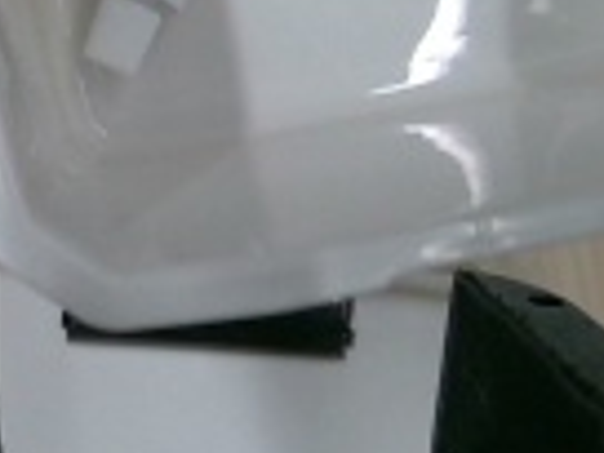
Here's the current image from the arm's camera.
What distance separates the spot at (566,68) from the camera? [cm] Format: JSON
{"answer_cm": 27.1}
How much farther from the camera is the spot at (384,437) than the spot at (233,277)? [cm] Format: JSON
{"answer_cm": 12.3}
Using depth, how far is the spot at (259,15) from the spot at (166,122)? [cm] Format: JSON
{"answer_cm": 3.6}
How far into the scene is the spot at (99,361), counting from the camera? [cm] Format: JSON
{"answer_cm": 23.0}
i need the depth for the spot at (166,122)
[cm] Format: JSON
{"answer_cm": 24.7}
